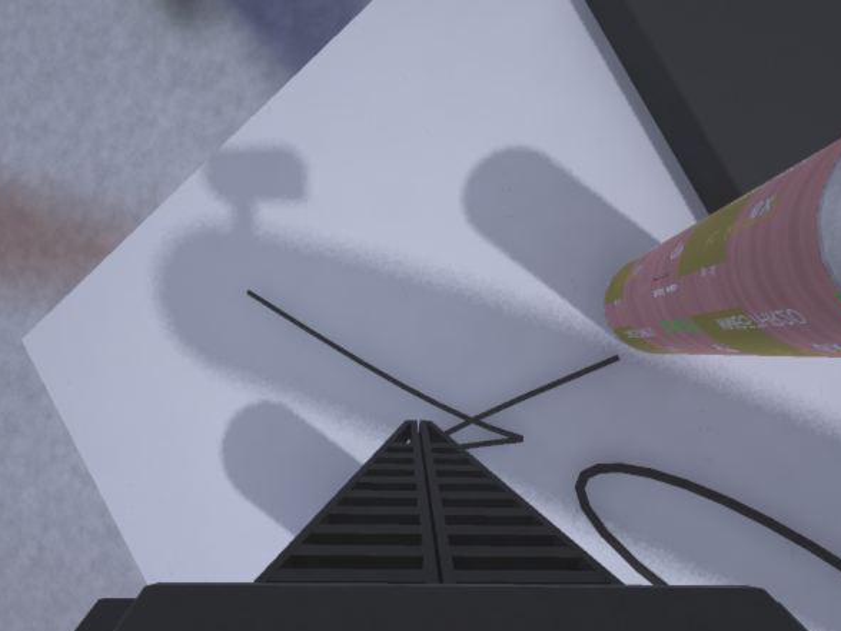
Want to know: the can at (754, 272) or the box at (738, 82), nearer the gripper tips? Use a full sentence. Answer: Measured against the can at (754, 272) and the box at (738, 82), the gripper tips sit closer to the can.
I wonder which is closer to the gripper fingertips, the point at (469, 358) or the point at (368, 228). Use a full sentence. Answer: Of the point at (469, 358) and the point at (368, 228), the fingers are closer to the point at (469, 358).
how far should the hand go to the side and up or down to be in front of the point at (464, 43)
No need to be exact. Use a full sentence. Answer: Aiming the tool tip at the point at (464, 43) without moving forward requires 1 inch right and 7 inches up.
